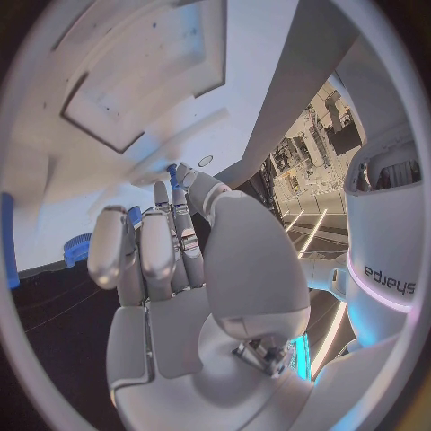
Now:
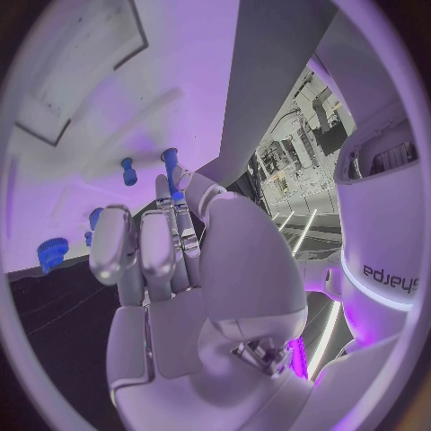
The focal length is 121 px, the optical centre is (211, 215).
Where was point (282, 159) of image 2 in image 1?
[293, 156]
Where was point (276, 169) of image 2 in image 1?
[287, 166]
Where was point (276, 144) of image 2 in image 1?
[287, 140]
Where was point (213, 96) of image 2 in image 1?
[248, 114]
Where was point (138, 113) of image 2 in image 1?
[192, 129]
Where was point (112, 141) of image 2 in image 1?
[164, 150]
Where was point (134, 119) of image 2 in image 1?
[187, 133]
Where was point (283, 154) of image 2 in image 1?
[294, 152]
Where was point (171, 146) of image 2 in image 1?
[209, 154]
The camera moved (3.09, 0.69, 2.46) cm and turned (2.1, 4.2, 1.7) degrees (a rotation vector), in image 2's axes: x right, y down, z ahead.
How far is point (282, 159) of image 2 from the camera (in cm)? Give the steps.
Same point in image 1: (293, 156)
Lens distortion: too large to triangulate
Estimated depth ≈ 292.8 cm
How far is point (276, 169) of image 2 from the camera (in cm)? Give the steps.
Same point in image 1: (287, 166)
Lens distortion: too large to triangulate
Estimated depth ≈ 298.4 cm
